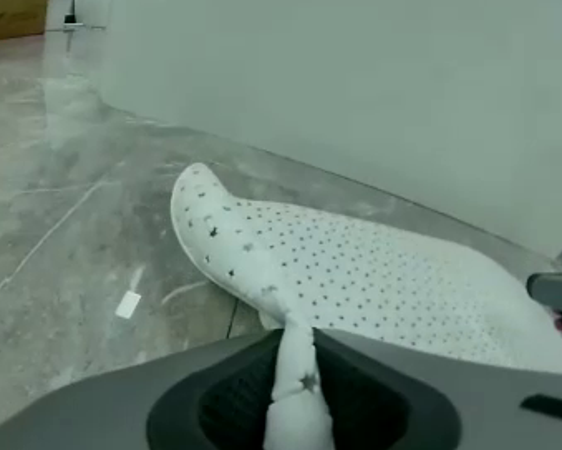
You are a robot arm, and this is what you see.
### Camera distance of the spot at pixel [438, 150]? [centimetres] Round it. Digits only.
40

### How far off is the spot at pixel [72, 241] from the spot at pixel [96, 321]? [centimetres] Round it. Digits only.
8

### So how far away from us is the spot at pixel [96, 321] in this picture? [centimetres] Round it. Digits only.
14

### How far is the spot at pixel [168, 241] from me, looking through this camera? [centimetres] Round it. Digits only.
21

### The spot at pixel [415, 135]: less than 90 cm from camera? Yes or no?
yes

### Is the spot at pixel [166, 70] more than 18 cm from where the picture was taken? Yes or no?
yes

